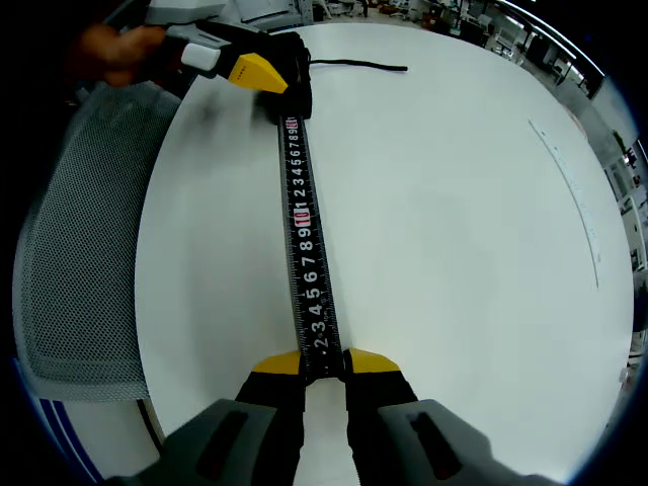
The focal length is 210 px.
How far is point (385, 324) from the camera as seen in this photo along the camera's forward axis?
0.423 ft

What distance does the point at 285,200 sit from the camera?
0.143 metres

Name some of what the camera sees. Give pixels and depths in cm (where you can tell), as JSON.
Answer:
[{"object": "case", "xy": [289, 63]}, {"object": "numbered blade", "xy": [306, 248], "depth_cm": 12.9}]

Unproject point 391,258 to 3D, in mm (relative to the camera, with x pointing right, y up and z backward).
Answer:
(43, -6, -141)

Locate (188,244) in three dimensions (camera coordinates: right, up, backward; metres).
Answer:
(-0.116, 0.005, -0.152)

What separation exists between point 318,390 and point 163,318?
0.138 meters

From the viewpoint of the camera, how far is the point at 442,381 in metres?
0.114

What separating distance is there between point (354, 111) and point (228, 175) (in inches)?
5.41

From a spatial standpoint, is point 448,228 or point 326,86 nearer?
point 448,228

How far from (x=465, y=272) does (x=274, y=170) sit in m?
0.170

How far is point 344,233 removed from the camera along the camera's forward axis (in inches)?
5.79

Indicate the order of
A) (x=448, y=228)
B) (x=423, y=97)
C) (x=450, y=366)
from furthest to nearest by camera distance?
(x=423, y=97) → (x=448, y=228) → (x=450, y=366)

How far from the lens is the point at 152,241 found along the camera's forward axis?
0.156 meters

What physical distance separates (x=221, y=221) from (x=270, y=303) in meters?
0.078

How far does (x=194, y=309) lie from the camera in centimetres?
13.7

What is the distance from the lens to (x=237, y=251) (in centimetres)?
14.8

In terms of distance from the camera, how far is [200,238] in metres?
0.153

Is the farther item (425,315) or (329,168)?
(329,168)
